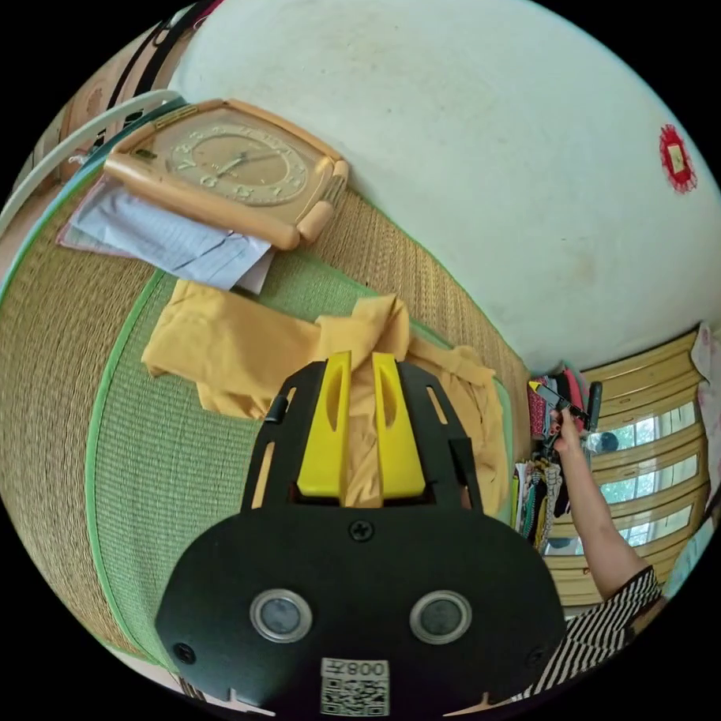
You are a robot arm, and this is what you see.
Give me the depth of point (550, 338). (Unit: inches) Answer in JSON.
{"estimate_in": 45.8}
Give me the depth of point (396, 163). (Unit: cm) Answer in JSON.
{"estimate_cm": 56.0}
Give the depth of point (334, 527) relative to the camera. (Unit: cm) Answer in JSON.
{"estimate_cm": 4.8}
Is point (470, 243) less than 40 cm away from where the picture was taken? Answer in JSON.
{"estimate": false}
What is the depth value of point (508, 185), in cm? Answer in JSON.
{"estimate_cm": 51.3}
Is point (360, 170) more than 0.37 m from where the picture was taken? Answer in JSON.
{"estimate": true}
